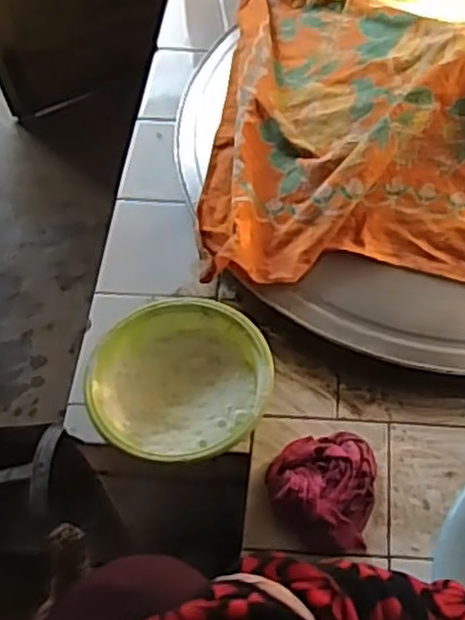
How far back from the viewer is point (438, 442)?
0.787m

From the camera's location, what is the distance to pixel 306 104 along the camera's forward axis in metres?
0.969

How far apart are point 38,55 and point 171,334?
1.363 m

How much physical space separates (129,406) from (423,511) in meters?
0.345

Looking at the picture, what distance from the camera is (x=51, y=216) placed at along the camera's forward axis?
76.66 inches

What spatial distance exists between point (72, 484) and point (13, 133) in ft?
3.715

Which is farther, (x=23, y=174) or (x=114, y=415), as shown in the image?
(x=23, y=174)

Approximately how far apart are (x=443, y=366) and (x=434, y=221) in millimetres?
177

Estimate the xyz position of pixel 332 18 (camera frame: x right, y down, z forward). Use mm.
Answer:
(148, -420, 1075)

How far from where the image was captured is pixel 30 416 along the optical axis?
1.624m

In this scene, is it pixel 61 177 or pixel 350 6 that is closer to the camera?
pixel 350 6

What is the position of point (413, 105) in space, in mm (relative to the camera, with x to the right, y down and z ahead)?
(217, -243, 863)

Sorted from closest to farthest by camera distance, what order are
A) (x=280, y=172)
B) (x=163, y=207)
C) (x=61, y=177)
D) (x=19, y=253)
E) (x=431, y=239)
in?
(x=431, y=239), (x=280, y=172), (x=163, y=207), (x=19, y=253), (x=61, y=177)

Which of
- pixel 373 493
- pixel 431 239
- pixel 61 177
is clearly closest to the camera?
pixel 373 493

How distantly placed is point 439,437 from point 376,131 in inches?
14.50

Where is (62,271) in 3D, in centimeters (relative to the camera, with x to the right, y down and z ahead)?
(-40.4, -8.8, 181.7)

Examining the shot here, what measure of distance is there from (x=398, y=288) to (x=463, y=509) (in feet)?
0.930

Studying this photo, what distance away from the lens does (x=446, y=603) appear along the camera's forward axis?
15.99 inches

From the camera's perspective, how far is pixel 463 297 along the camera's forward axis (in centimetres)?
81.5

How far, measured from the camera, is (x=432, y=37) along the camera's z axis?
2.988ft

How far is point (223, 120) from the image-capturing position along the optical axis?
3.310 feet

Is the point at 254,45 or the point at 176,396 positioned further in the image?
the point at 254,45

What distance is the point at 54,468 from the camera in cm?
131.3
